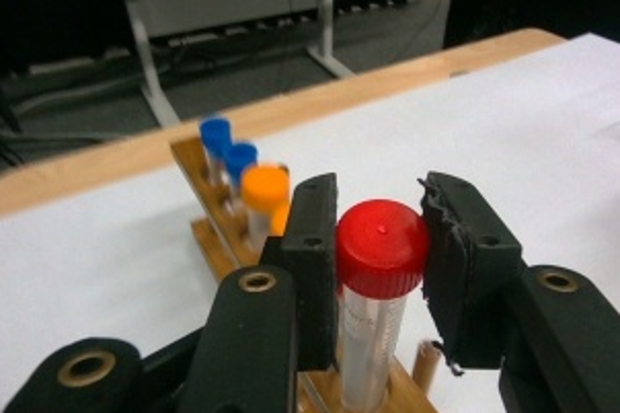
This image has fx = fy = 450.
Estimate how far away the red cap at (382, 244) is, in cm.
10.6
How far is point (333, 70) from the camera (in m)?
1.871
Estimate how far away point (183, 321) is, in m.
0.281
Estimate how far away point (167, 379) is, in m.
0.066
